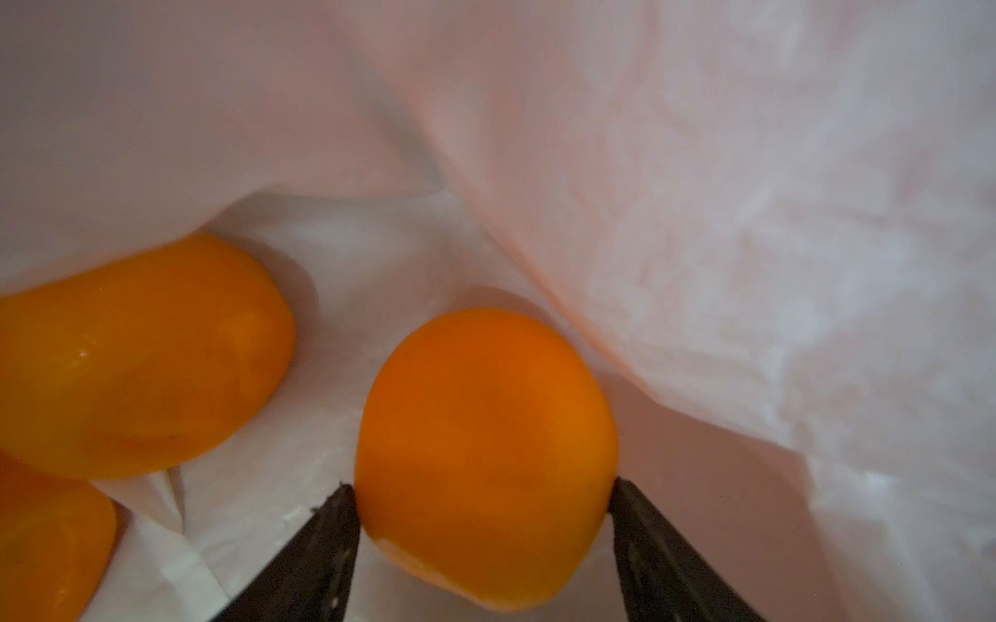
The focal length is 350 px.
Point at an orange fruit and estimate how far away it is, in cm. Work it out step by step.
Position in the image: (489, 448)
Opposite edges: (367, 400), (607, 507)
Size in pixels = √((607 − 367)² + (507 − 400)²) = 263 px
True size ≈ 6.6 cm
Distance = focal length × true size ÷ size in pixels = 350 × 6.6 ÷ 263 = 8.8 cm
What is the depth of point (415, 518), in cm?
8.1
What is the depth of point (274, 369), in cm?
12.2
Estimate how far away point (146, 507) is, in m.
0.12
